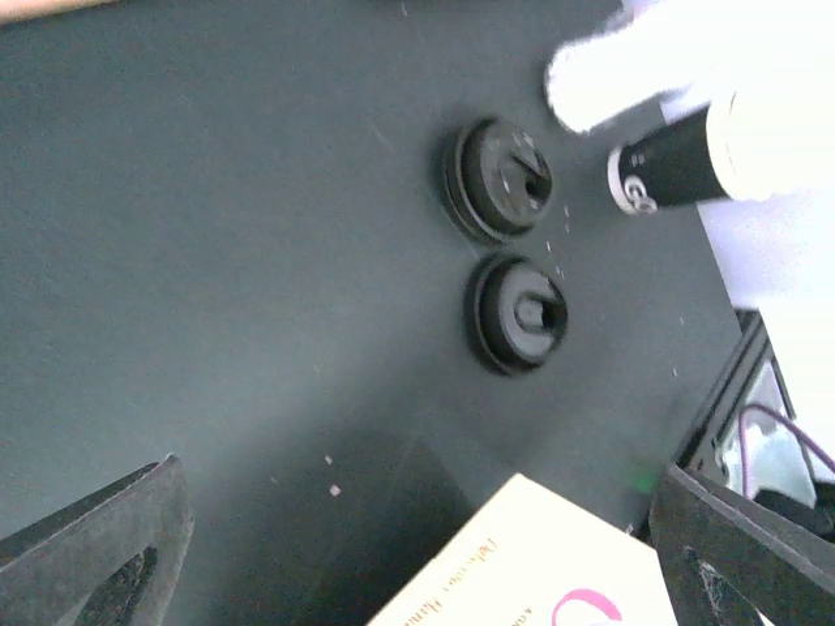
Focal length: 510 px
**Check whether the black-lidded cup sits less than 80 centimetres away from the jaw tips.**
yep

